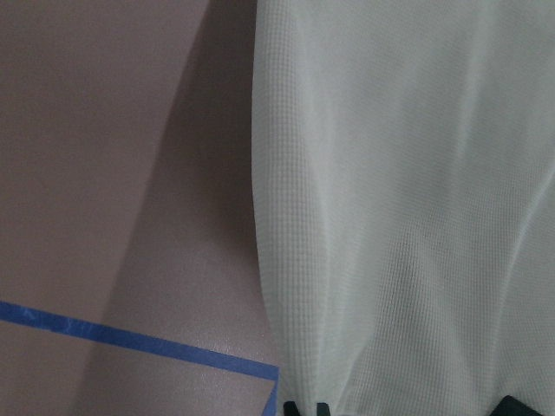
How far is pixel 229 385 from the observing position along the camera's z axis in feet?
0.767

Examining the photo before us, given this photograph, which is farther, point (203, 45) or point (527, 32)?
point (527, 32)

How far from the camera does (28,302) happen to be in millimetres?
200

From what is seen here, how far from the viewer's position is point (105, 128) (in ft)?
0.673

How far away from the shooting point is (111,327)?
0.688 feet

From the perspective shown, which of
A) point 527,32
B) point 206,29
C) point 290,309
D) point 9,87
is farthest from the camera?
point 527,32

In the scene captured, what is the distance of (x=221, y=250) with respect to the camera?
232 millimetres

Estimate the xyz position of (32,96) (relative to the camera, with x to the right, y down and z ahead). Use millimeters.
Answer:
(-118, -55, 192)

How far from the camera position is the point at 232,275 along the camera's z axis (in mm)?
235

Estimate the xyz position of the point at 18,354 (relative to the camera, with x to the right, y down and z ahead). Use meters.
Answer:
(-0.126, 0.070, 0.195)

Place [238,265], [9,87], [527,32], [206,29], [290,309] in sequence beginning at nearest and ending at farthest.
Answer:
[290,309]
[9,87]
[206,29]
[238,265]
[527,32]

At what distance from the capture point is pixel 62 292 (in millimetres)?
206

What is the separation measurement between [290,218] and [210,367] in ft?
0.365

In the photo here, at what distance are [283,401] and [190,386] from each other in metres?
0.099

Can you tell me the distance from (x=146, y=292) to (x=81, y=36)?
134 millimetres

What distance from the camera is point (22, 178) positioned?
0.644 feet

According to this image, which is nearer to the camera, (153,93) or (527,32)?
(153,93)

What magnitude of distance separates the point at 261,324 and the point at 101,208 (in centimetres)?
11.2

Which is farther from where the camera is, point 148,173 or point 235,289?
point 235,289

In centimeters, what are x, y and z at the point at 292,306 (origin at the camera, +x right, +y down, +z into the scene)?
(0.6, 3.8, 16.0)

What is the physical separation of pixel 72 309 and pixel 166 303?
0.047 meters

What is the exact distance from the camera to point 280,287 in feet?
0.541

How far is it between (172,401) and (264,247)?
0.116 m
